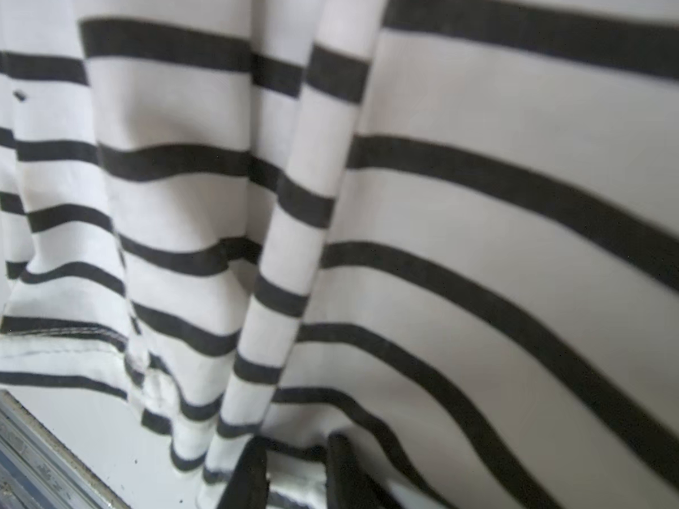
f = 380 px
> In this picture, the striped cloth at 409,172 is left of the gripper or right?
right
